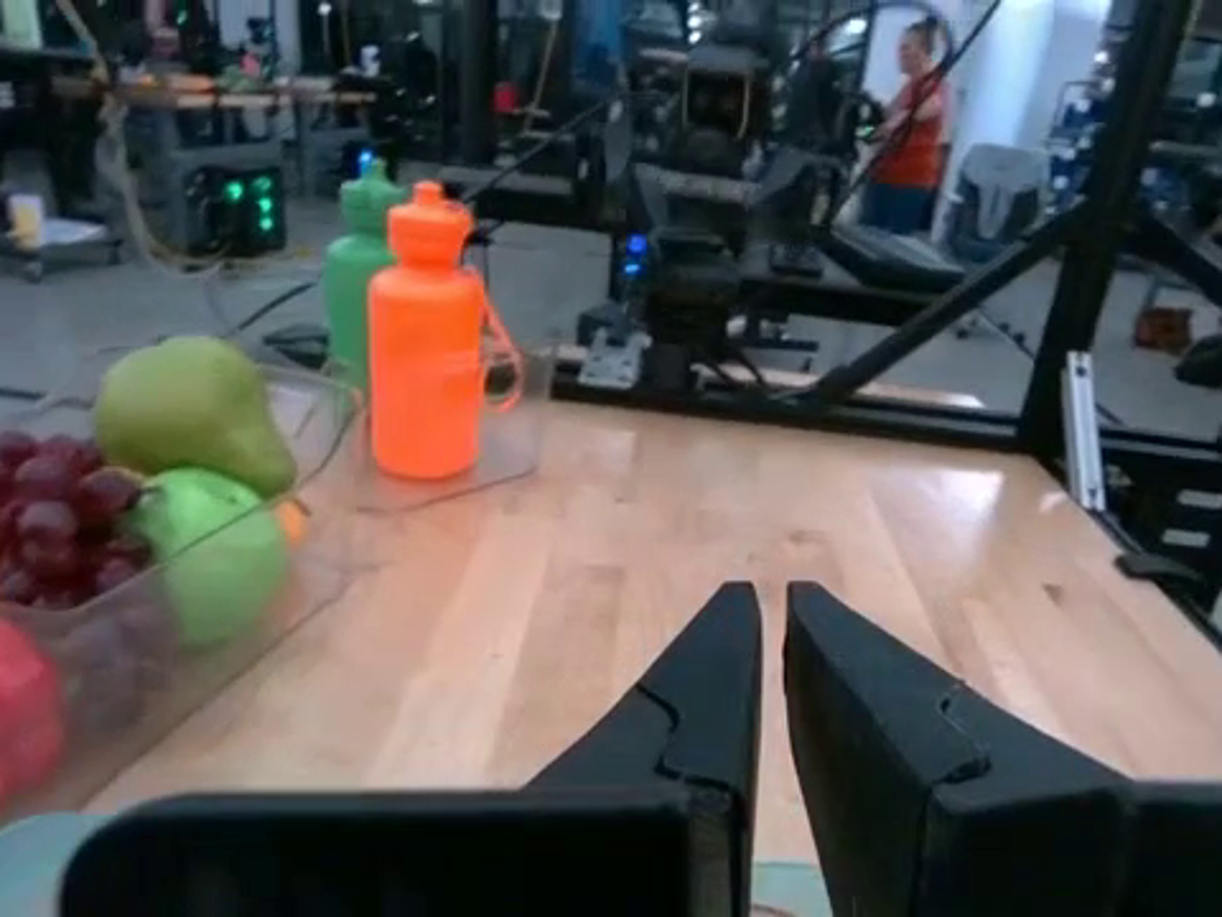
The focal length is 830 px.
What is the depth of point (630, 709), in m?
0.071
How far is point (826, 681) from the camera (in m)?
0.084
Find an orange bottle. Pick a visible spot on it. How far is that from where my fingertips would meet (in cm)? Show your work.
Where the fingertips would meet: at (770, 610), depth: about 11.0 cm
Orange bottle: at (426, 322), depth: about 53.4 cm
Ahead = object depth - fingertip depth = 53.4 - 11.0 = 42.4 cm
Right of the fingertips: about -18.3 cm
Down from the fingertips: about -11.2 cm
Total distance = sqrt(ahead^2 + right^2 + down^2) = sqrt(42.4^2 + (-18.3)^2 + (-11.2)^2) = 47.5 cm
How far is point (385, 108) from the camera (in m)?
4.657
